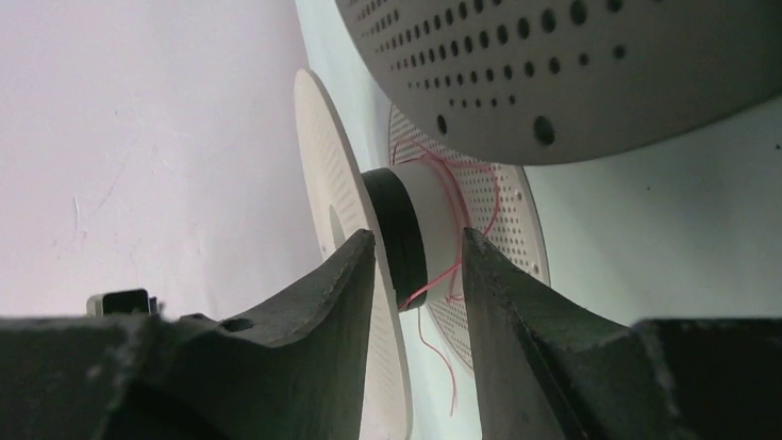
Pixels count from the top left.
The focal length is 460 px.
1. Say how far the tool tip is from the white perforated spool @ column 354, row 211.
Options: 0.9 inches | 4.8 inches | 2.7 inches | 1.5 inches
1.5 inches
